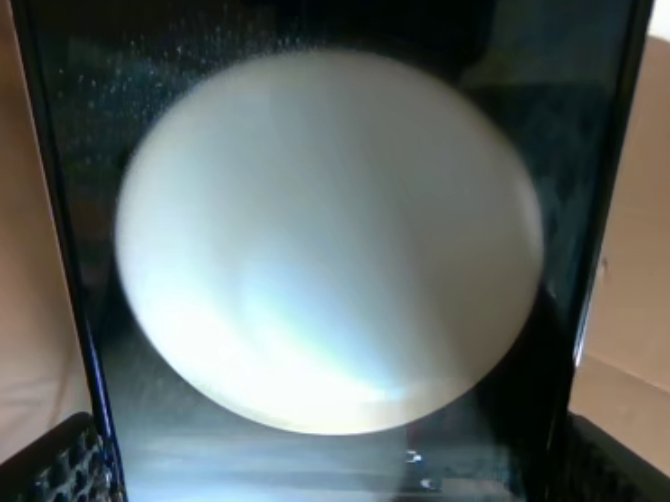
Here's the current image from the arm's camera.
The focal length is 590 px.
In this image, the depth of the surface at (136, 2) is roughly 6.5 centimetres.
The surface at (383, 71) appears at a camera distance of 6.7 centimetres.
Comparing the surface at (392, 67) and the surface at (654, 331), the more distant object is the surface at (654, 331).
The estimated depth of the surface at (248, 470) from the camera is 9.2 centimetres.
